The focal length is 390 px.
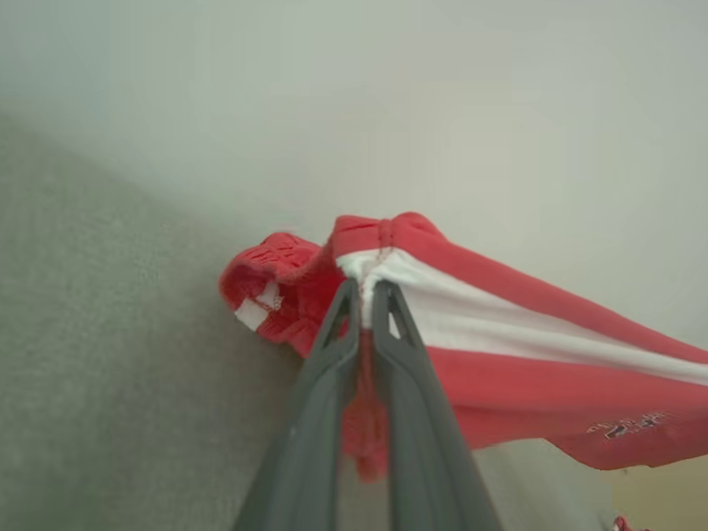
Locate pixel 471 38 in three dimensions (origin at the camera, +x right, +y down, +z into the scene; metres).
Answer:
(0.113, -0.217, 0.366)

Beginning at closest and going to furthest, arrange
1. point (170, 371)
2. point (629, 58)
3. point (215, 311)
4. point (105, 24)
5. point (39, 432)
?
point (39, 432)
point (170, 371)
point (215, 311)
point (105, 24)
point (629, 58)

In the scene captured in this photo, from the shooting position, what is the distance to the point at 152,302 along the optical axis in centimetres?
21.0

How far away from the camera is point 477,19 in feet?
1.169

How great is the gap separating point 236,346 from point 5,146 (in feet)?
0.576

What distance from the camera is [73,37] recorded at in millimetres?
310

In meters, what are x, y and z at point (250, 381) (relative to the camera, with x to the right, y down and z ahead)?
(-0.060, 0.067, 0.219)

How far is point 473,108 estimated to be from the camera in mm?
402

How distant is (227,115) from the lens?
1.216 ft

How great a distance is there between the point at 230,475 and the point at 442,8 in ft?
1.307

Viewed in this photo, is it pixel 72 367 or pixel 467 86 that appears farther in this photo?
pixel 467 86

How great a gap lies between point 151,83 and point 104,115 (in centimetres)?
5.3

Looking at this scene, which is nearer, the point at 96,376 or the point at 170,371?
the point at 96,376

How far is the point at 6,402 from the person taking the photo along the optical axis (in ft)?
0.427

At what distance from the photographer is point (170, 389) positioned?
0.588 feet

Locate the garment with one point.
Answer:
(526, 374)

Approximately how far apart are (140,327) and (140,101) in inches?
10.01

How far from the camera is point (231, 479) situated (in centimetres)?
16.9
